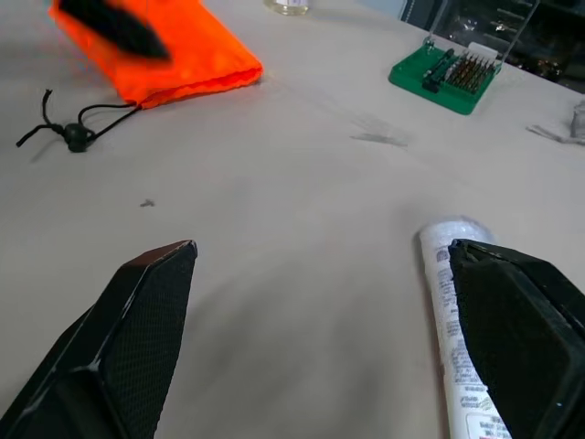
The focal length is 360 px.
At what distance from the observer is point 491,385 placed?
0.250 feet

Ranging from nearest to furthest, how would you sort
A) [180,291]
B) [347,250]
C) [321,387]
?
1. [180,291]
2. [321,387]
3. [347,250]

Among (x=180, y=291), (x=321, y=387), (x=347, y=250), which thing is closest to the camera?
(x=180, y=291)

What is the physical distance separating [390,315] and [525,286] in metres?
0.136

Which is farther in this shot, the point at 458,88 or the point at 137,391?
the point at 458,88

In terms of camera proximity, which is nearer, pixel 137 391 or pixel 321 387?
pixel 137 391

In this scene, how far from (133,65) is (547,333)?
12.64 inches

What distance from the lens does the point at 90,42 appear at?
0.304m

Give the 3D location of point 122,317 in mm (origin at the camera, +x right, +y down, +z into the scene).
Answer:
(-29, 17, 62)

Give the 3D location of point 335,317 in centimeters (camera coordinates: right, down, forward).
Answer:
(2.3, 5.1, 19.0)

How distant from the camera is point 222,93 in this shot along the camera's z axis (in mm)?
330

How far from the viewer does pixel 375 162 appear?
0.298 meters

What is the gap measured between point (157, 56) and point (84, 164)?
0.119m

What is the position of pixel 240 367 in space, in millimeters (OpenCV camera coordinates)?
(-22, 65, 158)

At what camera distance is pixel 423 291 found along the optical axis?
214mm

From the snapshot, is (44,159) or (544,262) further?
(44,159)

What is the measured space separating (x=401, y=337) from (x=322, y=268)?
0.057m

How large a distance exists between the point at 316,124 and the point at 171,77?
13.0cm

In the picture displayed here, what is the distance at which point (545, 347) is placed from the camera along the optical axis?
0.199 feet

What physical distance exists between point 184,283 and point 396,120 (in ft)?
1.045

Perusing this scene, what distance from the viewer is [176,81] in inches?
11.67

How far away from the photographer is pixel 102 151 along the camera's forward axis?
0.247 meters

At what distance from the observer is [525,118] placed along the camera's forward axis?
0.418m
